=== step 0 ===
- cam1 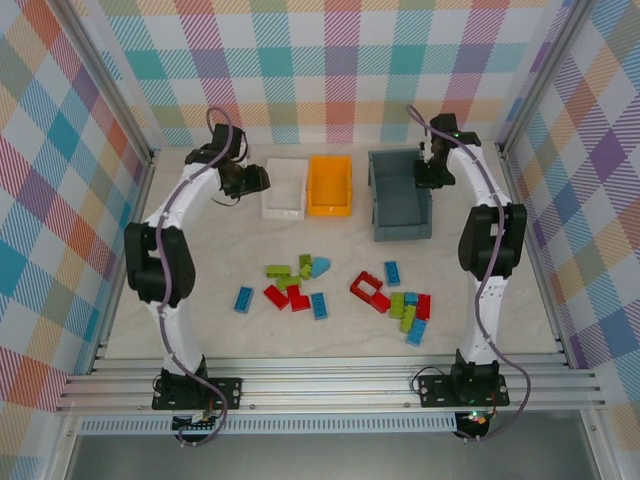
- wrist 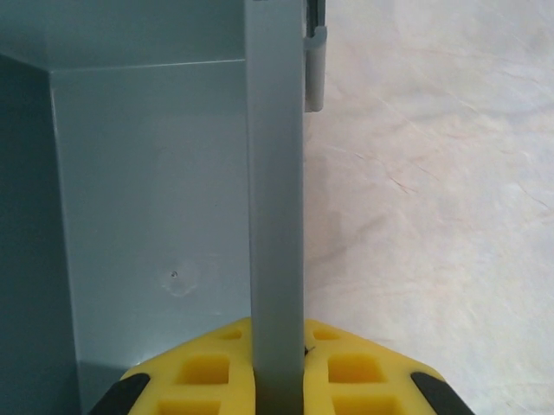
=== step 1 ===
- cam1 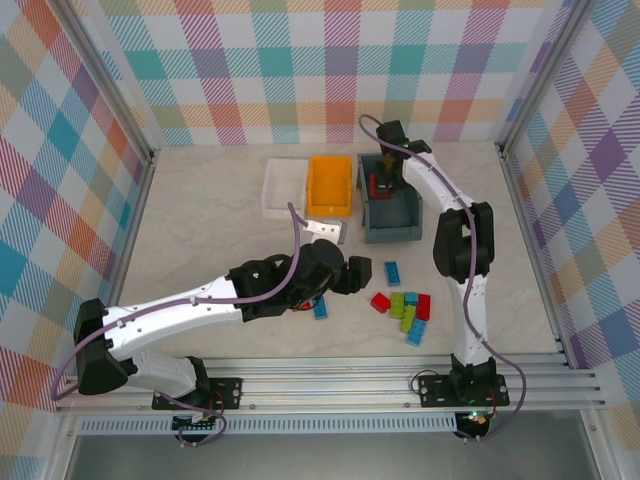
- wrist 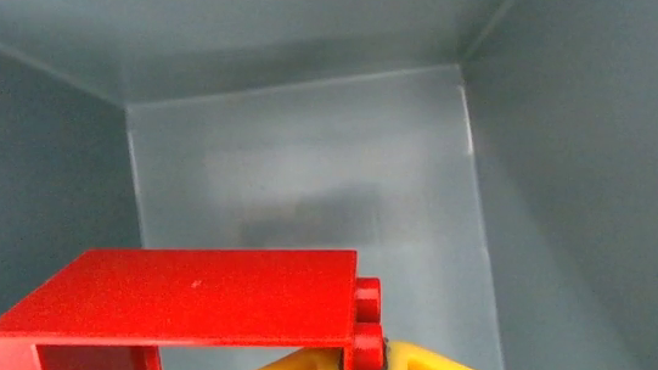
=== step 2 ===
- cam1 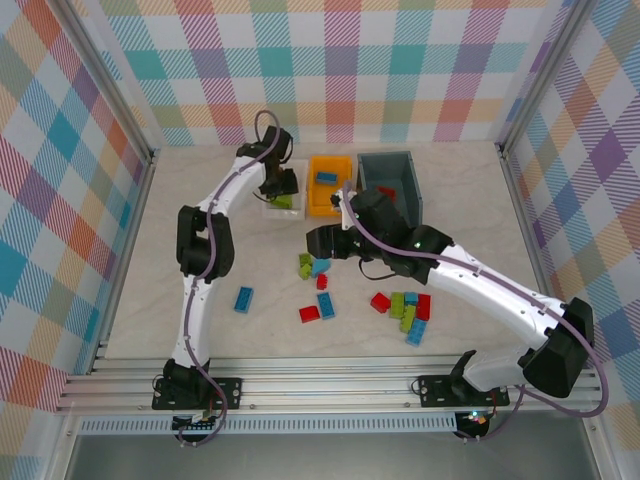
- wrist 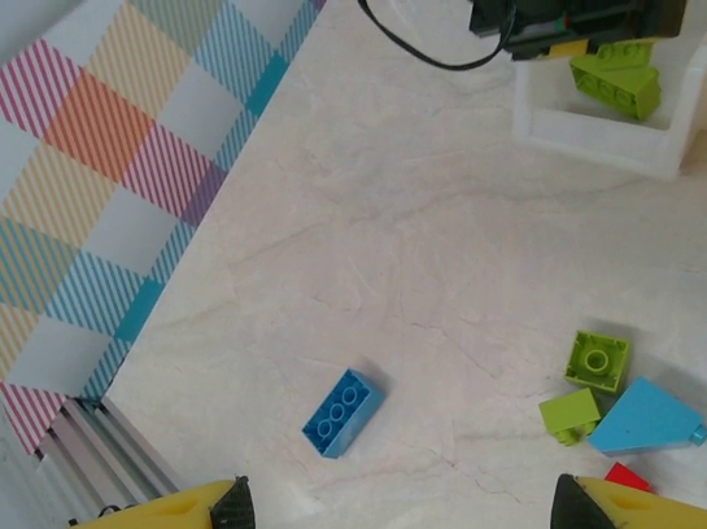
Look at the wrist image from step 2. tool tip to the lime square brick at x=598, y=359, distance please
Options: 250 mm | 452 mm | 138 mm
250 mm
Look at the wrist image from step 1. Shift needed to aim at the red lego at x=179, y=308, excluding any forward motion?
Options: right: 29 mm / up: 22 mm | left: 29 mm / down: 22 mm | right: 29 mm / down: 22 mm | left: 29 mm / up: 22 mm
left: 29 mm / up: 22 mm
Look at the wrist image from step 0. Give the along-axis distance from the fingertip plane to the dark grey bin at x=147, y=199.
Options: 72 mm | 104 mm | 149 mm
104 mm
